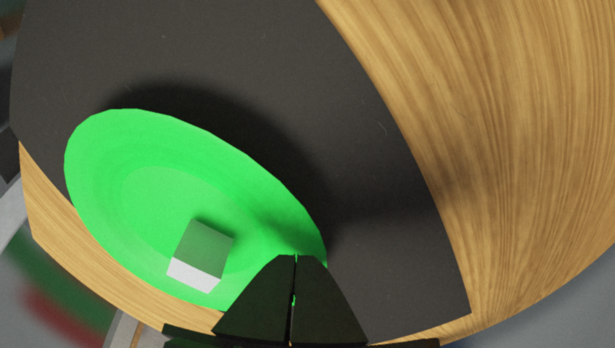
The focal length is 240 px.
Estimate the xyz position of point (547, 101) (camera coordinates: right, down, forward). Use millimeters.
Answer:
(130, -39, 78)

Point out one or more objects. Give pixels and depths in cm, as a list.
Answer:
- block (200, 257): 11.7 cm
- plate (172, 184): 11.5 cm

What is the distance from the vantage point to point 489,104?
0.086 meters

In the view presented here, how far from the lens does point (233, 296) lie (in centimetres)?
17.2

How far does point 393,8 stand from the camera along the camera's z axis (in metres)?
0.069

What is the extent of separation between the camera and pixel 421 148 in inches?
4.05

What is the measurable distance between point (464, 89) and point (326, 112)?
6.2 centimetres

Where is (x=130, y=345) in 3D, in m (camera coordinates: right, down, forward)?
(-1.787, 1.736, 1.508)

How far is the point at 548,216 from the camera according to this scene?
5.09 inches

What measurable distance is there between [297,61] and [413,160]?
2.67 inches

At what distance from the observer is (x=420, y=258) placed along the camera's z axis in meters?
0.151

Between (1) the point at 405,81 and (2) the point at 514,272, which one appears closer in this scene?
(1) the point at 405,81

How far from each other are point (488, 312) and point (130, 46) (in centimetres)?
49.7

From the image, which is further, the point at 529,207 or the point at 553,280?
the point at 553,280

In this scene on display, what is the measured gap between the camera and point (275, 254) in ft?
0.454

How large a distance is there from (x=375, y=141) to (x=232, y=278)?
146 mm

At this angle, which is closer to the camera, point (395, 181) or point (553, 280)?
point (395, 181)

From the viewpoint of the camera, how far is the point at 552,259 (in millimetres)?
177
